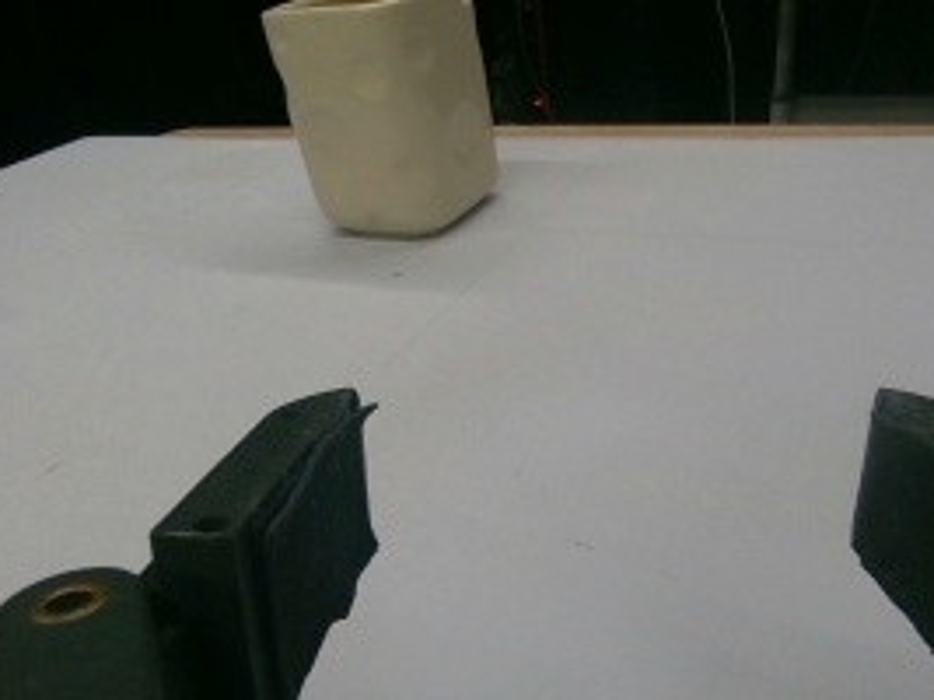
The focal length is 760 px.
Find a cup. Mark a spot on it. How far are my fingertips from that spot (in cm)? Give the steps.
Where the fingertips would meet: at (611, 464), depth ≈ 11.2 cm
Cup: at (386, 110), depth ≈ 34.3 cm
Forward = object depth - fingertip depth = 34.3 - 11.2 = 23.1 cm
Right of the fingertips ≈ -8.3 cm
Down from the fingertips ≈ -14.6 cm
Straight-line distance = √(forward² + right² + down²) = √(23.1² + (-8.3)² + (-14.6)²) = 28.6 cm
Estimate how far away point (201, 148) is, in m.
0.61
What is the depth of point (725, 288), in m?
0.30
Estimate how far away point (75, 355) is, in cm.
32.7
